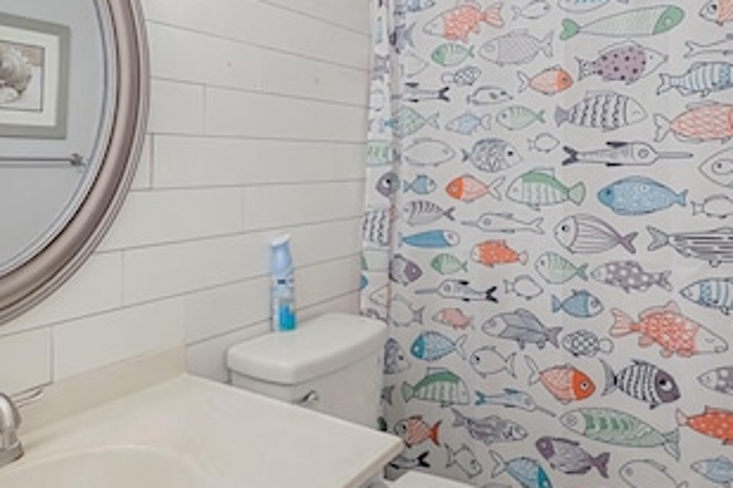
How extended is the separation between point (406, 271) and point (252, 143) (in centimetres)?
68

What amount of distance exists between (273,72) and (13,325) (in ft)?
2.80

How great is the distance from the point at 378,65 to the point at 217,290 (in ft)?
3.00

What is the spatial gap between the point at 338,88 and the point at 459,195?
1.58ft

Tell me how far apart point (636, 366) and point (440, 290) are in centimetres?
54

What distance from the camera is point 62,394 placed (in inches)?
40.0

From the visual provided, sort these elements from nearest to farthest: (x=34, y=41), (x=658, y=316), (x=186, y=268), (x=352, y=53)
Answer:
(x=34, y=41), (x=186, y=268), (x=658, y=316), (x=352, y=53)

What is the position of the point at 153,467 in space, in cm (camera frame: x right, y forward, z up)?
(-35, 94, -36)

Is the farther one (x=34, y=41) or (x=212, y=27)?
(x=212, y=27)

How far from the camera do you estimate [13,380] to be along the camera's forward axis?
3.08 feet

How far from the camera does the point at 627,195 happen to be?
1.48 m

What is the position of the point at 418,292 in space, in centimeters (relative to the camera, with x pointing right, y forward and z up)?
(15, 182, -14)

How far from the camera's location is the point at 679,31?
54.1 inches

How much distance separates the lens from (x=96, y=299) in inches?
41.7

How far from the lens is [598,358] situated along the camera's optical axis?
156 cm

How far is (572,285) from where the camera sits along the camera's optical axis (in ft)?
5.16

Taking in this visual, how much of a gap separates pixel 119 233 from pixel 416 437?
117 centimetres

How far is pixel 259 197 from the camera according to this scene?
143 centimetres

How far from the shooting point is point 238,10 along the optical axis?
1312 mm

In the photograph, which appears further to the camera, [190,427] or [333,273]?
[333,273]

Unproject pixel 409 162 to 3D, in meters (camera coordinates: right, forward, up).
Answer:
(0.12, 1.80, 0.27)

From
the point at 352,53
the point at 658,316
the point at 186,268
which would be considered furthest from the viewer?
the point at 352,53

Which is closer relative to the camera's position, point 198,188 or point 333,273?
point 198,188
